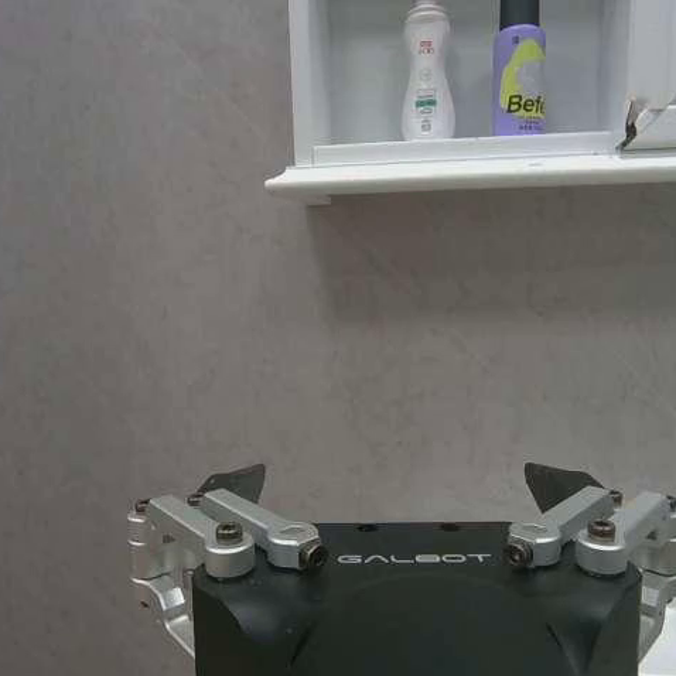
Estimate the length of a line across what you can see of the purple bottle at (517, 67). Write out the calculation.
Actual span ~ 4.1 cm
Edge pixels: (494, 67), (542, 67)
Span in the image = 542 - 494 = 48 px
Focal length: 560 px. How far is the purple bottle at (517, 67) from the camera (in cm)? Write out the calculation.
Depth = focal length * actual span / span in the image = 560 * 4.1 / 48 = 47.8 cm
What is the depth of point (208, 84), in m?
0.596
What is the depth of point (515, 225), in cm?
57.2
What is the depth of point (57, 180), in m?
0.638
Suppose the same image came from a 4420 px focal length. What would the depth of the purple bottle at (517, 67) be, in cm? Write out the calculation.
Depth = focal length * actual span / span in the image = 4420 * 4.1 / 48 = 377.5 cm
